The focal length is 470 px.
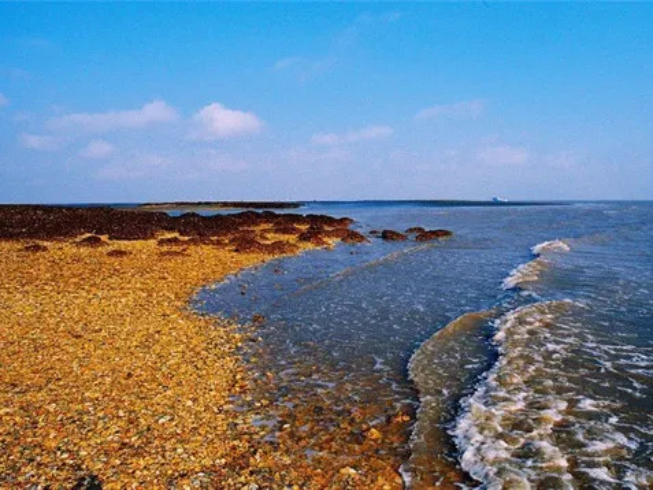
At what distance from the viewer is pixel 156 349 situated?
9.37 meters

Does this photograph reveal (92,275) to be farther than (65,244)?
No

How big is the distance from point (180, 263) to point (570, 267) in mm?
17322

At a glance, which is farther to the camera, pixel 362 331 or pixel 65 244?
pixel 65 244

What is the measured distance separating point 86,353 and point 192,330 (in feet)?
8.30

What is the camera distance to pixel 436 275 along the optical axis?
1946 centimetres

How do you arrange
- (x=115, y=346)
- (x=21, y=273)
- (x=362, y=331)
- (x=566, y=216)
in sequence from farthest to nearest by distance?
(x=566, y=216), (x=21, y=273), (x=362, y=331), (x=115, y=346)

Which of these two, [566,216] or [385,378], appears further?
[566,216]

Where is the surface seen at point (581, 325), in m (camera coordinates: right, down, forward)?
(6.42, 2.03, 12.03)

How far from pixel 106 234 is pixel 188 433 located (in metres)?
25.5

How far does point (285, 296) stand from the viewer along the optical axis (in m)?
15.2

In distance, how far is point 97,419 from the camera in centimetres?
628

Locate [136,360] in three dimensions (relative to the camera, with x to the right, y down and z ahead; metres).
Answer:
(-3.52, 2.14, 8.65)

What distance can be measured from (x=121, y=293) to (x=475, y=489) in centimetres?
1164

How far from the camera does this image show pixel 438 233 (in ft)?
122

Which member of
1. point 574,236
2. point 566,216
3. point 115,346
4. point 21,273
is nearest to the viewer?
point 115,346

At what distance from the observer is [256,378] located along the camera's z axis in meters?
8.32

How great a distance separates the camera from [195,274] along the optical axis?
18.1 m

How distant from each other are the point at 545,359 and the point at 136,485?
802cm

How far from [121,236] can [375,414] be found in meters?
24.4

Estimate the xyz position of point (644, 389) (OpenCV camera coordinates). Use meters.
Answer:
(5.42, 2.47, 8.15)

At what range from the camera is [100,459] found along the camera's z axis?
5.37 m

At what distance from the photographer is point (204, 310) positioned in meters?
13.2
